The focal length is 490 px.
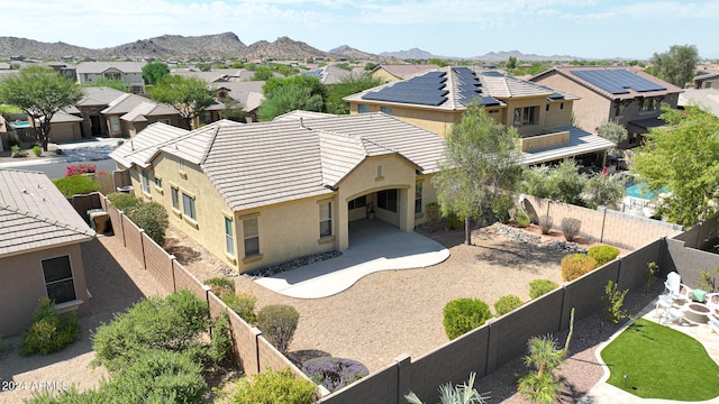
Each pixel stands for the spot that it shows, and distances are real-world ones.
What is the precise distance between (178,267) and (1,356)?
518 centimetres

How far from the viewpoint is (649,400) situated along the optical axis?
11.7m

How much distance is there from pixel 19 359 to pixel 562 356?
48.0ft

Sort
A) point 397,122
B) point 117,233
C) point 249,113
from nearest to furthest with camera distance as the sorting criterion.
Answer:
point 117,233, point 397,122, point 249,113

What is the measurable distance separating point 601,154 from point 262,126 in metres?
27.3

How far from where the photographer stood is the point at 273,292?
17875 mm

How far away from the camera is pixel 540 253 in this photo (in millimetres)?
21672

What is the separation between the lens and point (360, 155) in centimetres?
2150

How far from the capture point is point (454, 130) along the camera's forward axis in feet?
68.5

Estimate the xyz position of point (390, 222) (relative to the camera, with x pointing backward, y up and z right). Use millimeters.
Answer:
(-25203, -1069, 1589)

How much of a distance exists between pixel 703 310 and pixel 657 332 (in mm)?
2140

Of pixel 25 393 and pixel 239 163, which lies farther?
pixel 239 163

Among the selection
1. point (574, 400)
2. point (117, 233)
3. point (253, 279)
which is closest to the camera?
point (574, 400)

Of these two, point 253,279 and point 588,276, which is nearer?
point 588,276

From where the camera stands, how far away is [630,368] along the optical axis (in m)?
12.9

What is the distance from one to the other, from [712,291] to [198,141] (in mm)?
21316

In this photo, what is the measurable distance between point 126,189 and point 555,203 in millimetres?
24669

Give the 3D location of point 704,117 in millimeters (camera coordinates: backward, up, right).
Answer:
(-20953, 3627, 14771)

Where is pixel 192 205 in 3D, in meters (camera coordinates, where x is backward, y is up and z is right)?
(-22.50, -0.18, -7.66)

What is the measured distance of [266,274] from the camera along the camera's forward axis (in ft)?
63.6

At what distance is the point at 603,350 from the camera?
13.7 metres

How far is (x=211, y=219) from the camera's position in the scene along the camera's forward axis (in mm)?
20781

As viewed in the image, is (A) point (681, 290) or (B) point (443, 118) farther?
(B) point (443, 118)
